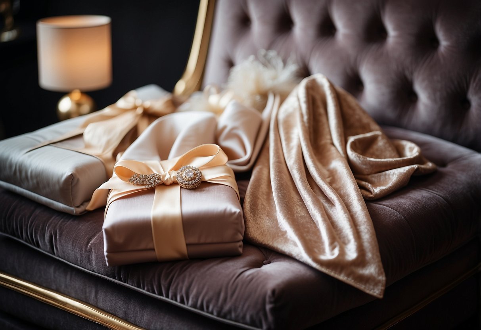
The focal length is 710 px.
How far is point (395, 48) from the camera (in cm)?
159.0
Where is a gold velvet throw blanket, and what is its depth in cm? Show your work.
Location: (326, 184)
Opposite edges: (320, 74), (330, 275)
Size in pixels = √((330 − 320)² + (275 − 74)²) = 201 px
True size ≈ 37.2 cm
Distance from the camera = focal length × true size / size in pixels = 710 × 37.2 / 201 = 131.4 cm
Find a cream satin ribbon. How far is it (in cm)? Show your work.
Location: (166, 192)
Opposite edges: (87, 208), (227, 160)
Size in pixels = √((227 − 87)² + (208 − 160)²) = 148 px
True size ≈ 25.8 cm
Distance from the camera = focal length × true size / size in pixels = 710 × 25.8 / 148 = 123.8 cm
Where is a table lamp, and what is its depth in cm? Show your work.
Location: (74, 60)
Opposite edges: (74, 116), (75, 16)
Size in pixels = √((75 − 74)² + (116 − 16)²) = 100 px
True size ≈ 26.6 cm
Distance from the camera = focal length × true size / size in pixels = 710 × 26.6 / 100 = 188.9 cm
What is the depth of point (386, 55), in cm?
160.5
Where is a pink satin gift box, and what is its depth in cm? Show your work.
Location: (198, 224)
Opposite edges: (104, 234), (242, 217)
Size in pixels = √((242 − 104)² + (234 − 217)²) = 139 px
True size ≈ 22.8 cm
Distance from the camera = focal length × true size / size in pixels = 710 × 22.8 / 139 = 116.5 cm
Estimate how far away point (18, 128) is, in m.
2.424
